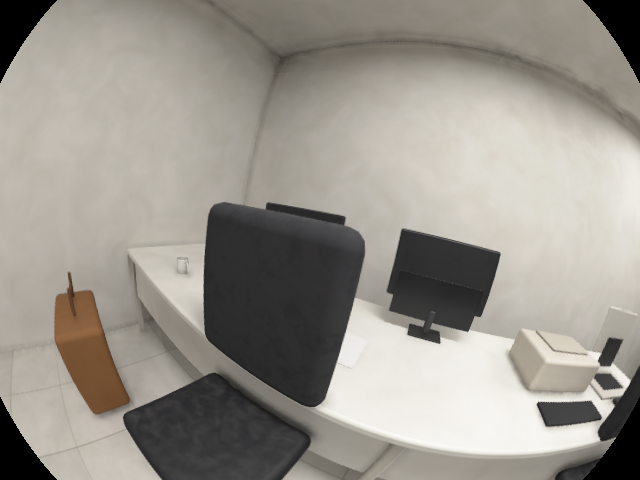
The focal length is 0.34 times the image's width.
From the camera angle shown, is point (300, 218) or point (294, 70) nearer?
point (300, 218)

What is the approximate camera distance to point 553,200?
0.958 metres

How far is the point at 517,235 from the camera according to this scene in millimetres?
1153

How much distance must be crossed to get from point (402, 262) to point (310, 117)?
5.606ft

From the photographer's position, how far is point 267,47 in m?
1.833

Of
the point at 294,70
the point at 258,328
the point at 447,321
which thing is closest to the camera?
the point at 258,328

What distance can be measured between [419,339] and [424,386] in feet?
1.144

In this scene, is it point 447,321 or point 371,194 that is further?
point 371,194

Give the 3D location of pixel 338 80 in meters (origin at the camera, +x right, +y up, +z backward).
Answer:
(0.187, 1.615, -1.753)

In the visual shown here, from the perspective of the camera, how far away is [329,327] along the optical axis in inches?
15.99

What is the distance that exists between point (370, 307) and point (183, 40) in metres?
2.640

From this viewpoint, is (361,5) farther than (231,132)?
No

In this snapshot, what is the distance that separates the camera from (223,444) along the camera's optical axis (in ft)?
1.265

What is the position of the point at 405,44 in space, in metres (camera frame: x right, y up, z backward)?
(0.859, 1.964, -1.395)

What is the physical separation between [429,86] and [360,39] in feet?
3.149

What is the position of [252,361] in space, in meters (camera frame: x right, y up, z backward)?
(-0.189, -0.339, -0.514)

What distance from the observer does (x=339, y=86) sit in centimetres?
175.3

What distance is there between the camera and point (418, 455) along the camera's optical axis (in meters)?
0.364

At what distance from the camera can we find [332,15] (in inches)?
48.78

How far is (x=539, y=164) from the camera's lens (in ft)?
3.270

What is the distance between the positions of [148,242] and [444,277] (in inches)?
83.33

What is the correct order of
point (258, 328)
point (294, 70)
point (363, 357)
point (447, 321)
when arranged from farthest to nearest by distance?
point (294, 70) → point (447, 321) → point (363, 357) → point (258, 328)

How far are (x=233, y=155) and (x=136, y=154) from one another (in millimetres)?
1054
